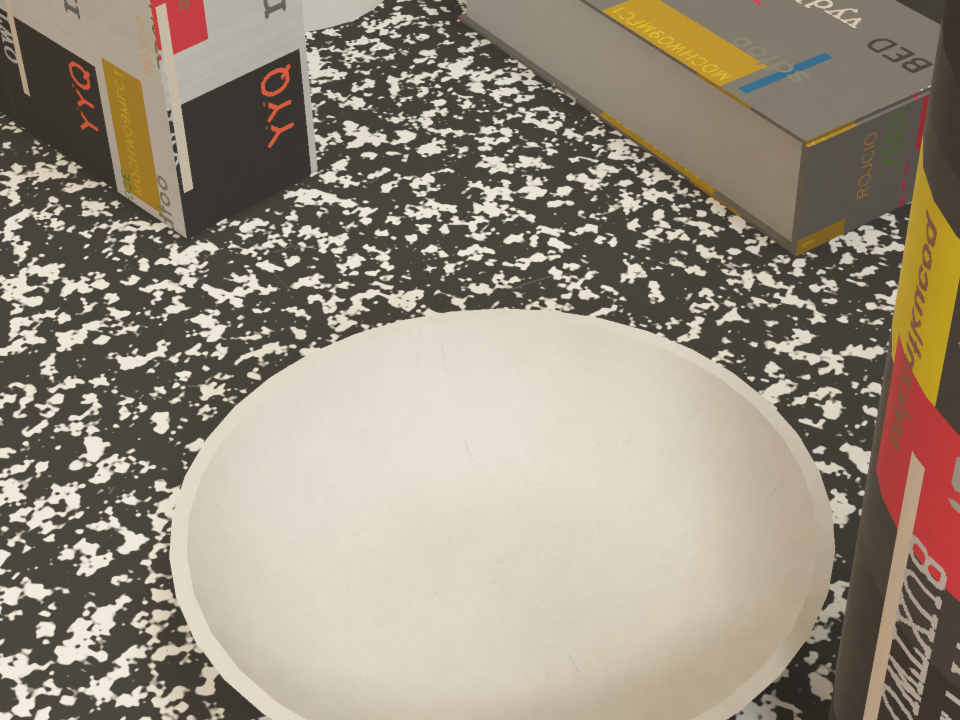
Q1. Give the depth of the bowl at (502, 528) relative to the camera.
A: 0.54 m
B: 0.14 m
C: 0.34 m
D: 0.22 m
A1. C: 0.34 m

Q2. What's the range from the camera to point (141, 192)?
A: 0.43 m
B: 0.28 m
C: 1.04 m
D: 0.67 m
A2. A: 0.43 m

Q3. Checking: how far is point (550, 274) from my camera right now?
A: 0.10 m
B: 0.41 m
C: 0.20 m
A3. B: 0.41 m

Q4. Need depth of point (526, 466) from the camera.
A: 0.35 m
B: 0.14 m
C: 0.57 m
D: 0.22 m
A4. A: 0.35 m

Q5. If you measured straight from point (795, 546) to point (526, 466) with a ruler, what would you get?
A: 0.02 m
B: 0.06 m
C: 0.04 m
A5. B: 0.06 m

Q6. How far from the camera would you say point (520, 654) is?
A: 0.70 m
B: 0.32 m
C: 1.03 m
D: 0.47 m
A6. B: 0.32 m

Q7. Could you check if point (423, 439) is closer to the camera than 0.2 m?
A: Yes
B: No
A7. B: No

